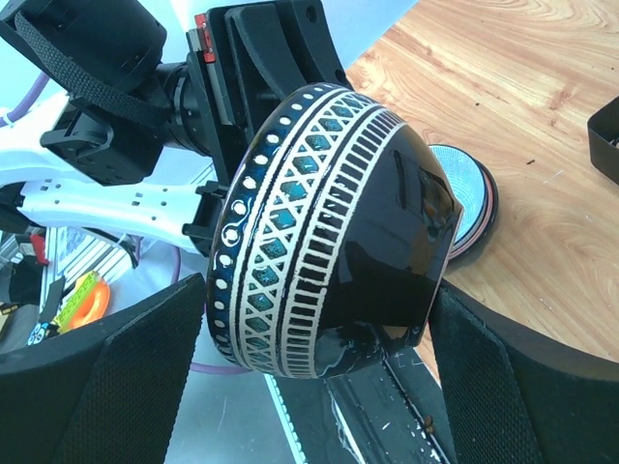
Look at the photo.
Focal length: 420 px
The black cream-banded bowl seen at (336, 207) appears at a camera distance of 0.11 meters.
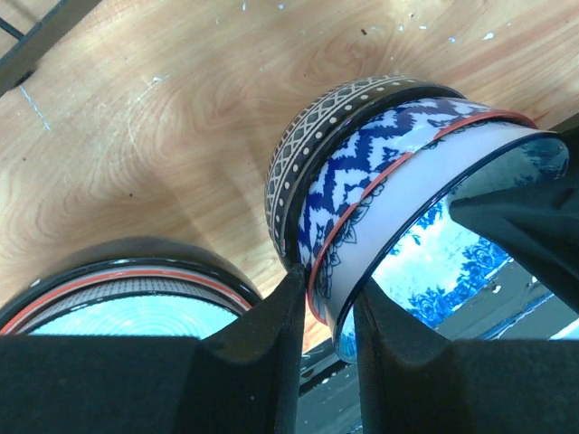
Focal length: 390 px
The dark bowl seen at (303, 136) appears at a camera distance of 0.15 meters.
